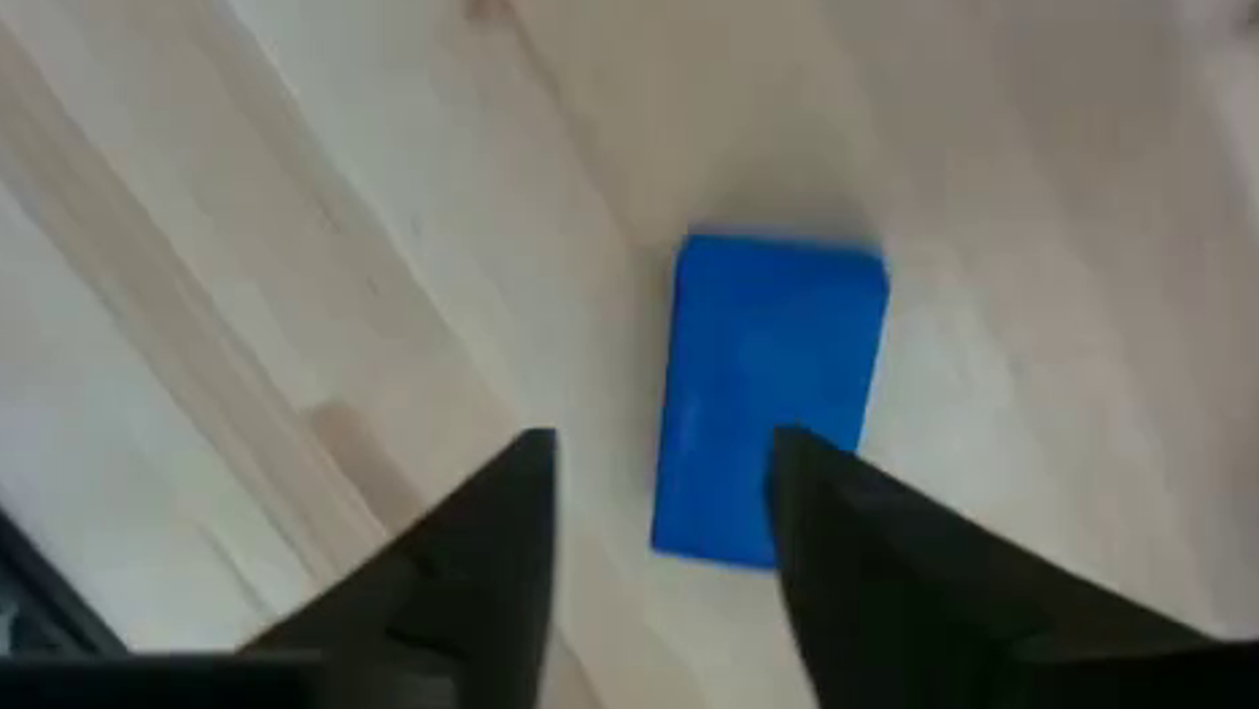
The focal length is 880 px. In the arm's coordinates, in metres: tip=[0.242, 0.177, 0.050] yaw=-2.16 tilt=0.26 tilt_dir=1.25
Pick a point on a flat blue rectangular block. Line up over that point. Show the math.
Flat blue rectangular block: pixel (766, 397)
Where the gripper would land: (727, 315)
Error right in the image ≈ 0.008 m
Error up in the image ≈ -0.015 m
Image right, in the arm's axes = (cos(yaw), sin(yaw)) = (cos(-2.16), sin(-2.16)) = (-0.556, -0.831)
Image up, in the arm's axes = (-sin(yaw), cos(yaw)) = (0.831, -0.556)
Move = error right × image right + error up × image up = 0.008 × (-0.556, -0.831) + (-0.015) × (0.831, -0.556) = (-0.017, 0.002) m
Goal = tip + move = (0.242, 0.177) + (-0.017, 0.002) = (0.225, 0.179) m
Distance to move = √((-0.017)² + 0.002²) = 0.017 m
Already lined up (within 0.02 m)? 0.017 < 0.02, so yes
